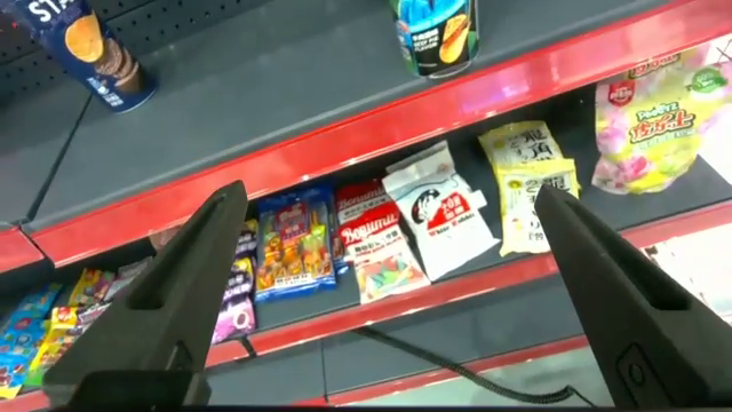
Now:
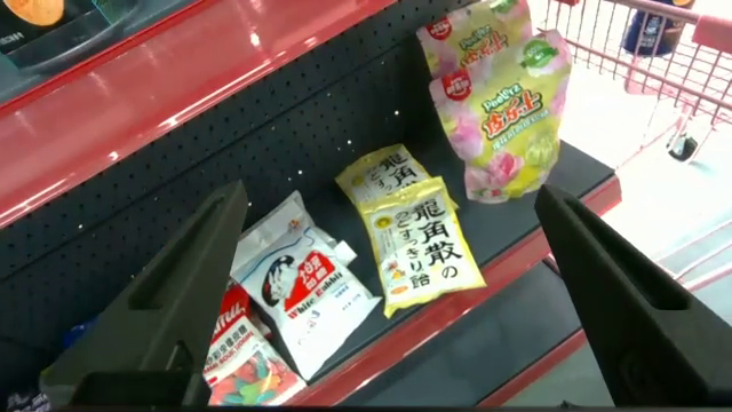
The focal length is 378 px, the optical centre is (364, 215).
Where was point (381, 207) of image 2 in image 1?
[515, 172]
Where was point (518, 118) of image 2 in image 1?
[665, 131]
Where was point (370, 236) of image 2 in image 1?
[500, 192]
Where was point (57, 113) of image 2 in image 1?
[437, 105]
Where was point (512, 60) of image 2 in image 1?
[680, 81]
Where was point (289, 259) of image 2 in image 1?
[436, 193]
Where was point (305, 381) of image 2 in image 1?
[430, 281]
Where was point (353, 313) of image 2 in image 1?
[476, 245]
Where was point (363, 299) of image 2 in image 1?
[486, 237]
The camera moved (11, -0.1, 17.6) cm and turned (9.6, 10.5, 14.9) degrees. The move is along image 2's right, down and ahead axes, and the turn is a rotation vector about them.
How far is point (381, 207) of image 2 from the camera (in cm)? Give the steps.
Match in image 1: (515, 172)
Lens distortion: small
Corrected for the turn = (515, 172) rotated by (-9.6, -10.5, -14.9) degrees = (432, 209)
Shift in x = 432 - 381 = 51 px
Pixels from centre = 432 - 364 = 68 px
Depth = (focal length * move right - pixels from centre * move ahead) / shift = (378 * 11 - 68 * 17.6) / 51 = (4158 - 1196.8) / 51 = 2961.2 / 51 = 58.1 cm
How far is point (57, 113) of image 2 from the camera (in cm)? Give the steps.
Match in image 1: (437, 105)
Lens distortion: small
Corrected for the turn = (437, 105) rotated by (-9.6, -10.5, -14.9) degrees = (345, 166)
Shift in x = 345 - 57 = 288 px
Pixels from centre = 345 - 364 = -19 px
Depth = (focal length * move right - pixels from centre * move ahead) / shift = (378 * 11 - (-19) * 17.6) / 288 = (4158 - (-334.4)) / 288 = 4492.4 / 288 = 15.6 cm
